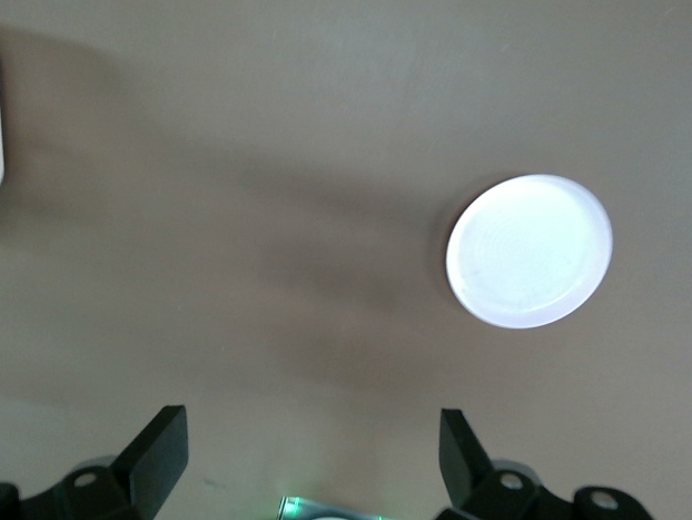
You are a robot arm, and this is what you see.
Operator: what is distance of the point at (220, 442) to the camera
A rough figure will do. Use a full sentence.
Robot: The distance from the camera to the point at (220, 442) is 64 cm.
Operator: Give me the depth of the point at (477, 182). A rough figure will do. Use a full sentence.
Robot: The picture puts the point at (477, 182) at a depth of 50 cm.
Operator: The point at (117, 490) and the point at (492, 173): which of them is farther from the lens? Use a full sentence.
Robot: Seen from the camera, of the point at (117, 490) and the point at (492, 173) the further one is the point at (492, 173).
